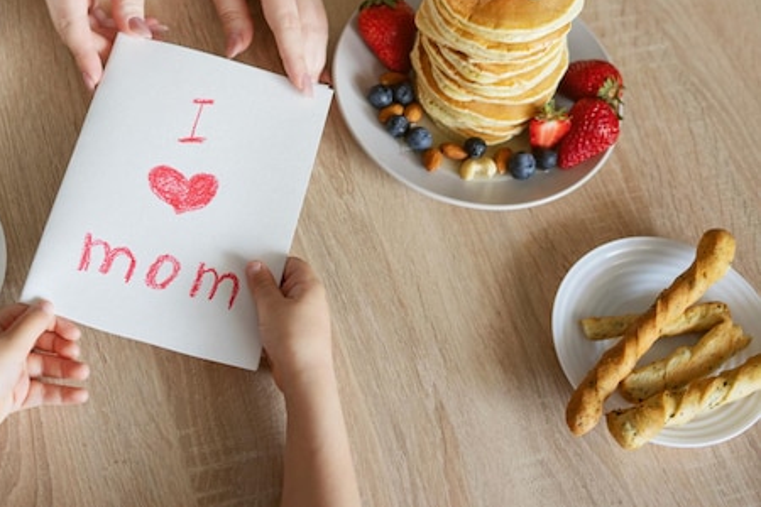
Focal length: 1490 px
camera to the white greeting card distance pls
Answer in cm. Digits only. 102
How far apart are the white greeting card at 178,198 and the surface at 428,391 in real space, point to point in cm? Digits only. 21
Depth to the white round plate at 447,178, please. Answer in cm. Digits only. 106
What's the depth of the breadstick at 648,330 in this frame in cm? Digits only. 97
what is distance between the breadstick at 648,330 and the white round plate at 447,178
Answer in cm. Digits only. 18
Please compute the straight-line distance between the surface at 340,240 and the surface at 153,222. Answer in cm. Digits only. 14
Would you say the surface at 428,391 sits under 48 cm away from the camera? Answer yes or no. no
